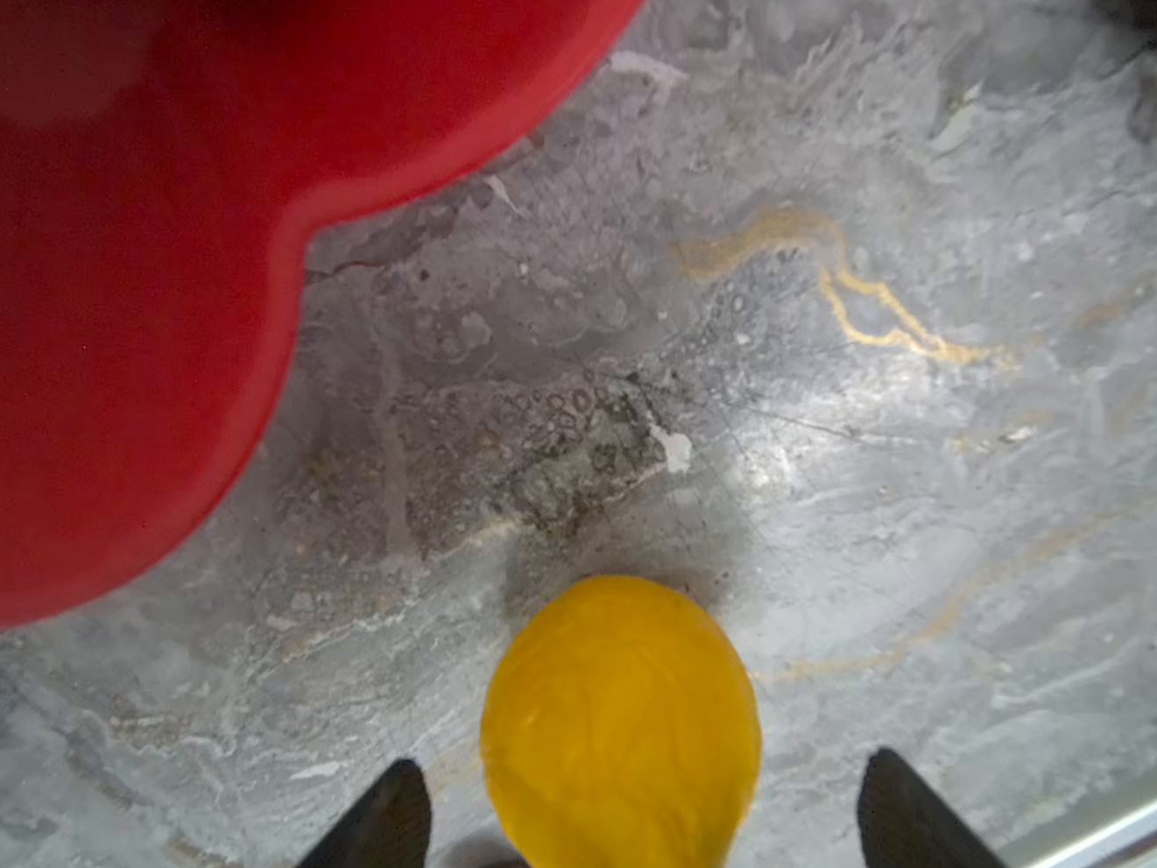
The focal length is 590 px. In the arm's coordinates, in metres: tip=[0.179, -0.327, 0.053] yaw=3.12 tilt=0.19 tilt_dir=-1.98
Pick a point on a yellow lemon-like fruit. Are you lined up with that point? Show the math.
Yellow lemon-like fruit: pixel (621, 710)
Spot straight below the gripper: (637, 793)
Offset right in the image: about -0.002 m
Offset up in the image: about 0.014 m
Image right, in the arm's axes = (cos(yaw), sin(yaw)) = (cos(3.12), sin(3.12)) = (-1.000, 0.022)
Image up, in the arm's axes = (-sin(yaw), cos(yaw)) = (-0.022, -1.000)
Move = offset right * image right + offset up * image up = -0.002 * (-1.000, 0.022) + 0.014 * (-0.022, -1.000) = (0.002, -0.014) m
Target = tip + move = (0.179, -0.327) + (0.002, -0.014) = (0.181, -0.341) m
Length of the move = sqrt(0.002^2 + (-0.014)^2) = 0.014 m
Lined up (within 0.02 m)? 0.014 < 0.02, so yes
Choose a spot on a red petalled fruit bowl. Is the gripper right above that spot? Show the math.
Red petalled fruit bowl: pixel (102, 130)
Spot straight below the gripper: (637, 793)
Offset right in the image: about -0.084 m
Offset up in the image: about 0.095 m
Image right, in the arm's axes = (cos(yaw), sin(yaw)) = (cos(3.12), sin(3.12)) = (-1.000, 0.022)
Image up, in the arm's axes = (-sin(yaw), cos(yaw)) = (-0.022, -1.000)
Move = offset right * image right + offset up * image up = -0.084 * (-1.000, 0.022) + 0.095 * (-0.022, -1.000) = (0.082, -0.097) m
Target = tip + move = (0.179, -0.327) + (0.082, -0.097) = (0.261, -0.424) m
Length of the move = sqrt(0.082^2 + (-0.097)^2) = 0.127 m
Lined up (within 0.02 m)? 0.127 >= 0.02, so no
